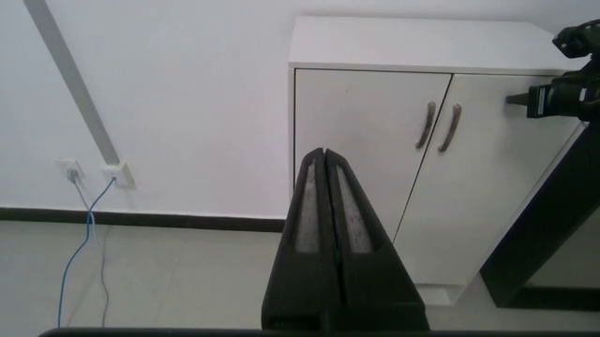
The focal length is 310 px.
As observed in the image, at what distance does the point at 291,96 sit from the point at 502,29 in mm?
524

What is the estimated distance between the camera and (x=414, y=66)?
495 mm

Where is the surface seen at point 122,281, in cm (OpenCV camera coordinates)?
(-63.7, 39.4, 110.4)

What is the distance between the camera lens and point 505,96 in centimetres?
52.9

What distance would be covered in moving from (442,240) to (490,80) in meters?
0.443

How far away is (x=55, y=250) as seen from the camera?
1186mm

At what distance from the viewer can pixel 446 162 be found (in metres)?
0.628

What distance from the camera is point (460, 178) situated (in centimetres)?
65.6

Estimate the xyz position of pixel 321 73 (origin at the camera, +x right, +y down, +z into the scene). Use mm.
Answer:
(36, -161, 502)

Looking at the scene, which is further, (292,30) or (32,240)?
(32,240)

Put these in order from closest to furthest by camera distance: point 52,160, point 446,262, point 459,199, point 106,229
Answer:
point 459,199
point 446,262
point 52,160
point 106,229

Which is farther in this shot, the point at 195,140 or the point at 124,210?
the point at 124,210

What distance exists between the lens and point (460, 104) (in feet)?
1.776

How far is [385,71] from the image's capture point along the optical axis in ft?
1.651

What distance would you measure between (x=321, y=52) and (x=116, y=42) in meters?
0.583

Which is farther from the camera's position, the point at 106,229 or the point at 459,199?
the point at 106,229

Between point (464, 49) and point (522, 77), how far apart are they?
0.110m

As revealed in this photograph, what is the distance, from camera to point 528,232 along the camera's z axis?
0.868 meters

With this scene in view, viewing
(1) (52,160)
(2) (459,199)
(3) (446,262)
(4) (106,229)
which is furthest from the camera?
(4) (106,229)

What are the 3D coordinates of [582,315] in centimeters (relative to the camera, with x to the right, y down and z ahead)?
(99.0, 50.3, 106.8)

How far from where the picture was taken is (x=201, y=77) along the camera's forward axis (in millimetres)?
839

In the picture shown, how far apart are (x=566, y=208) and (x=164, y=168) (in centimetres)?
116.3

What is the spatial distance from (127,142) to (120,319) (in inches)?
23.05
